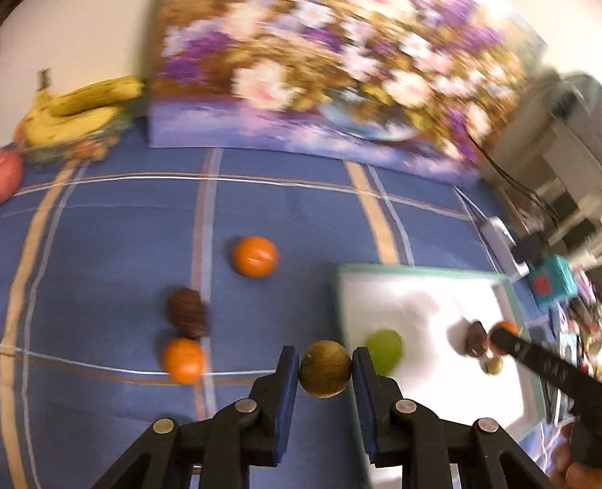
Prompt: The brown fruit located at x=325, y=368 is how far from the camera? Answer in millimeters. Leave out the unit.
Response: 110

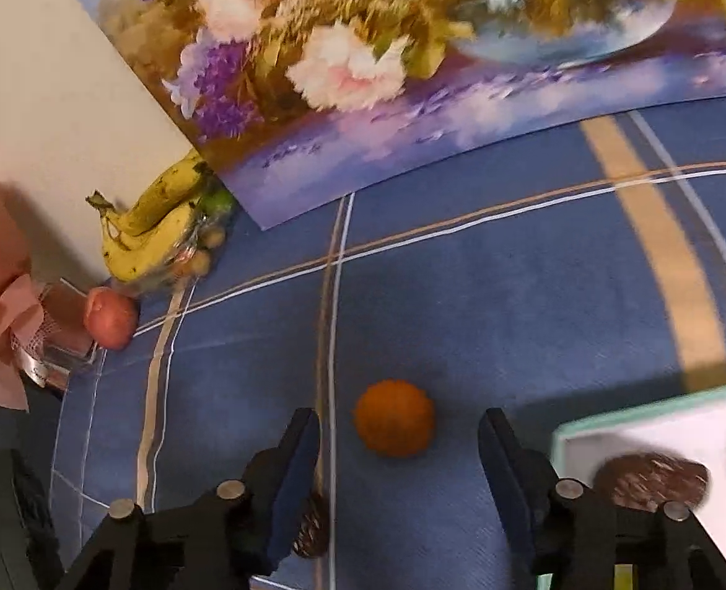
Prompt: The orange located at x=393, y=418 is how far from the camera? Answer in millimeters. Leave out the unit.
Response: 167

